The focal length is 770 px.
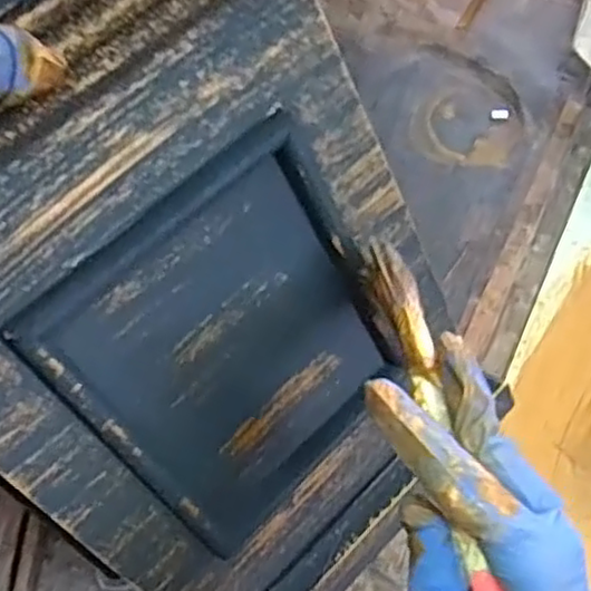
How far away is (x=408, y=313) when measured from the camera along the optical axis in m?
0.280

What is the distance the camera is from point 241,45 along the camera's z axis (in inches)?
10.63

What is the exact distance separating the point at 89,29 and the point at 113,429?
0.432ft

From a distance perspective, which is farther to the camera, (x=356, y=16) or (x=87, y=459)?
(x=356, y=16)

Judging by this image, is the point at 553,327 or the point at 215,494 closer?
the point at 215,494

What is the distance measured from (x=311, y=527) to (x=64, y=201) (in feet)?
0.635

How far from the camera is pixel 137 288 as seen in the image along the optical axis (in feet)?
0.900

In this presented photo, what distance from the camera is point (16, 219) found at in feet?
0.800

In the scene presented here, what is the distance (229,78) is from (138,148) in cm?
4.0

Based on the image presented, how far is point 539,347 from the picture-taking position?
0.533m

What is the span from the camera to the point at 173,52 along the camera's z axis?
0.256 metres

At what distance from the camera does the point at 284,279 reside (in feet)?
1.013

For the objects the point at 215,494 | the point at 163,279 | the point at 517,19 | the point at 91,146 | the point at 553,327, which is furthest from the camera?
the point at 517,19

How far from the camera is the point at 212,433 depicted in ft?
1.016

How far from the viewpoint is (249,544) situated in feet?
1.115

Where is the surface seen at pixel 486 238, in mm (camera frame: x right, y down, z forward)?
(145, -43, 579)

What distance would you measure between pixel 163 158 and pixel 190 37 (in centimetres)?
4.0

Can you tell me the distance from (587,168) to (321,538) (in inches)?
14.99

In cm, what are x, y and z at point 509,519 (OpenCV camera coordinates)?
(6.1, 6.4, 21.4)

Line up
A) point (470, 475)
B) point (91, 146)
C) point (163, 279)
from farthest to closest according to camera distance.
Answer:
point (163, 279)
point (91, 146)
point (470, 475)

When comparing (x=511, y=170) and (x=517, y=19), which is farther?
(x=517, y=19)

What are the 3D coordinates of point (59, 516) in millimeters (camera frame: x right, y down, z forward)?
(-86, 81, 281)
